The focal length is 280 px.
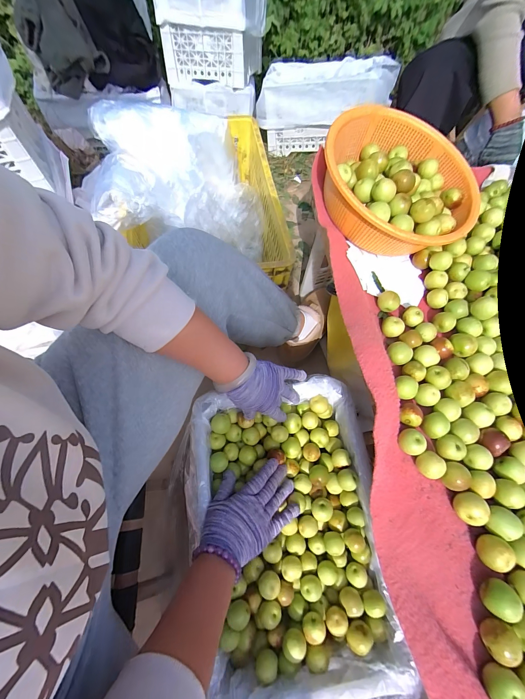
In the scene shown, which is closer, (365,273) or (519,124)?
(365,273)

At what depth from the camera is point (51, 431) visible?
0.19 meters

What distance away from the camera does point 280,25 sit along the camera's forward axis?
4.572 feet

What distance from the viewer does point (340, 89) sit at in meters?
1.01

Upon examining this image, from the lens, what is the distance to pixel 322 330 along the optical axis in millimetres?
765

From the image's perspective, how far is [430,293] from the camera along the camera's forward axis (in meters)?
0.46

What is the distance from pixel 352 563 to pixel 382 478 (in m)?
0.20

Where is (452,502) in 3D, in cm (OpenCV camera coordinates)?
(22.7, 18.3, 33.8)

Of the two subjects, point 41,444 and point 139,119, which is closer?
point 41,444

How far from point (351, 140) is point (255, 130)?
1.352 feet

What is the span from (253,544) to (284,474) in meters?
0.12

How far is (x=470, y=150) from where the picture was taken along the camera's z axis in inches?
30.93

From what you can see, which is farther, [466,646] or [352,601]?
[352,601]

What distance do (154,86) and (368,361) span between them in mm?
1329

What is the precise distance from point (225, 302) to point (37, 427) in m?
0.29

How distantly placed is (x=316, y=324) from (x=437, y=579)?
52.6 centimetres

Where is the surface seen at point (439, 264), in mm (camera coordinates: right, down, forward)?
(289, -138, 458)

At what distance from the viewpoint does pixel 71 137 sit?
1.08m

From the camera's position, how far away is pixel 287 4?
132.8 cm

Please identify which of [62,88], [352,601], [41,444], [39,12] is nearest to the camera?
[41,444]

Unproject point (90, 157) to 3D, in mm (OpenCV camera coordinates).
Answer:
(-691, -775, 1132)

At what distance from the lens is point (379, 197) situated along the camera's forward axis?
0.41 m

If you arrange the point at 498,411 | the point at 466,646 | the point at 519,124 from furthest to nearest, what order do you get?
the point at 519,124 → the point at 498,411 → the point at 466,646
